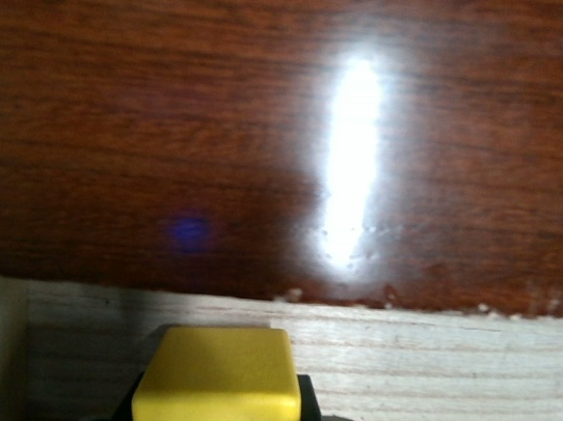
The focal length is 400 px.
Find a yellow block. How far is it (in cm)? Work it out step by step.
Pixel: (215, 407)
Edge pixels: (133, 412), (299, 412)
Apparent span = 299 − 133 = 166 px
True span ≈ 4.8 cm
Depth = focal length × true span / apparent span = 400 × 4.8 / 166 = 11.6 cm
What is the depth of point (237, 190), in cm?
7.9
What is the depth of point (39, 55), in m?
0.073
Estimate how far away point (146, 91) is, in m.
0.076
